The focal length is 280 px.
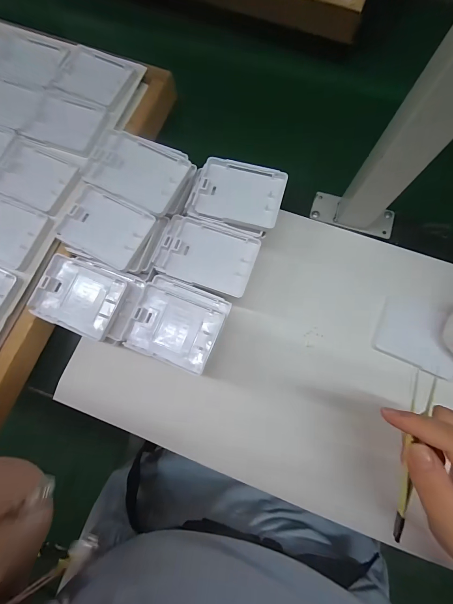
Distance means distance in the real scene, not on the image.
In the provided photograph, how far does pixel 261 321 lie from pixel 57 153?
0.305 meters

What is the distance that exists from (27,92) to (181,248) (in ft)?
0.951

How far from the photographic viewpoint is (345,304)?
0.326m

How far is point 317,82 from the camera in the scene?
43.9cm

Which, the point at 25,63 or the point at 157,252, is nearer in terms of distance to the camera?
the point at 157,252

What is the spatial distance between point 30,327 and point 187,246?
18.4 centimetres

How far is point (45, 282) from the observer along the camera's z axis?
0.287 meters

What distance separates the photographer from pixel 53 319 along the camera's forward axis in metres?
0.279

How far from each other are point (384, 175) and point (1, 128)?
0.430 m

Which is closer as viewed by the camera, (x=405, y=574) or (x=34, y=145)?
(x=34, y=145)

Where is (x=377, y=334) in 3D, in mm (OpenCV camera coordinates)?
(170, 36, 314)

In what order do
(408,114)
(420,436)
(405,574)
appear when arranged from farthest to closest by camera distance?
(405,574) → (408,114) → (420,436)

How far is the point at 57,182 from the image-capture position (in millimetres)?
314

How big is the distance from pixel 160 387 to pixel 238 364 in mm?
94

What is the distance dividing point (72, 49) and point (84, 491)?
60.2 cm

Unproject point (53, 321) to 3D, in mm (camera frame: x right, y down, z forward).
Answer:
(-172, 19, 276)

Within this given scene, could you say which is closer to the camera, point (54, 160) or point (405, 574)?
point (54, 160)

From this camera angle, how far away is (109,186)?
29.1cm

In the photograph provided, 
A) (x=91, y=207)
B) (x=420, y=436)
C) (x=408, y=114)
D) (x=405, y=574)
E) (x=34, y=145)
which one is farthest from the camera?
(x=405, y=574)

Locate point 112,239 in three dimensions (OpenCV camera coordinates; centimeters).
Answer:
(-11.8, -6.5, 28.9)

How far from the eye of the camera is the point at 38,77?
0.351 metres

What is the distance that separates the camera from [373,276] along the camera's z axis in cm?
33.1

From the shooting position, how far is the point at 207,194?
11.78 inches
